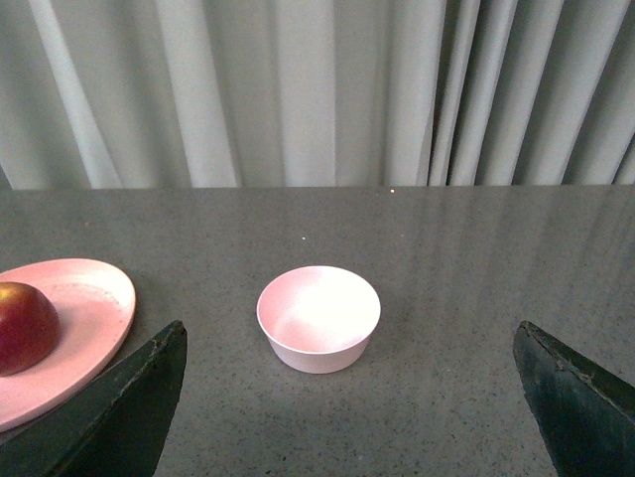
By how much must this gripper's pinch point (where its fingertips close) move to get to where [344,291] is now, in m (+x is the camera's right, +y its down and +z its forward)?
(0.023, 0.032, 0.351)

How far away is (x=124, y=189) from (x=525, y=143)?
75.1cm

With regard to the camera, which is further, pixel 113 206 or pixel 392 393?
pixel 113 206

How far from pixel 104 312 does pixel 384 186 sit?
0.518 meters

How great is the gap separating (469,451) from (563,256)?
353mm

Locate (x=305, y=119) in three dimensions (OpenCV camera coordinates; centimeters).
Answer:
(-2.2, -21.1, 67.6)

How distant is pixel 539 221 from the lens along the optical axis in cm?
63.3

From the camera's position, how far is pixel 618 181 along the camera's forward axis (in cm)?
73.6

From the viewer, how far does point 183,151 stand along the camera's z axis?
73.9 cm

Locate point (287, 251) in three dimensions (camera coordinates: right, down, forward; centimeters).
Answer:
(-4.4, 1.2, 56.4)

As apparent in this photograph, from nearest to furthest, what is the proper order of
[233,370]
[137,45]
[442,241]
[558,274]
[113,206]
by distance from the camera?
[233,370] → [558,274] → [442,241] → [137,45] → [113,206]

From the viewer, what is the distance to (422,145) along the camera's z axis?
682 millimetres

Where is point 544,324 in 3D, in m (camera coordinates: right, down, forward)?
(0.251, 0.090, 0.435)

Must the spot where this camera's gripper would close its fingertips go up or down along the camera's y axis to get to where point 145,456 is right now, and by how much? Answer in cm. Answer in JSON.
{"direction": "down", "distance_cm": 2.1}

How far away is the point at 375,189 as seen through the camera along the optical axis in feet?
2.461

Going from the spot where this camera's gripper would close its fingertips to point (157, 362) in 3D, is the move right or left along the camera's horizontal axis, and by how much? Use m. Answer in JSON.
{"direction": "left", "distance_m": 0.042}

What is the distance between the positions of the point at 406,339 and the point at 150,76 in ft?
1.944

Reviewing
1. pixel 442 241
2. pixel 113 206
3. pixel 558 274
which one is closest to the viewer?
pixel 558 274

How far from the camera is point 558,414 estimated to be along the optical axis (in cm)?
8.4

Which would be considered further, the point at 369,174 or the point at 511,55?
the point at 369,174

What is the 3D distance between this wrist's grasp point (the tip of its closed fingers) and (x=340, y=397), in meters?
0.286

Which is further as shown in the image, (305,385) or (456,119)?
(456,119)

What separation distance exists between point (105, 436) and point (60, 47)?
72.1 cm

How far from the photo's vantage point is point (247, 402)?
13.98 inches

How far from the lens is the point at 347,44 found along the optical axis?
60.7 centimetres

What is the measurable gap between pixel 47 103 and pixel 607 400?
862 millimetres

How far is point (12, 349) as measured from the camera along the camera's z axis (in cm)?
36.6
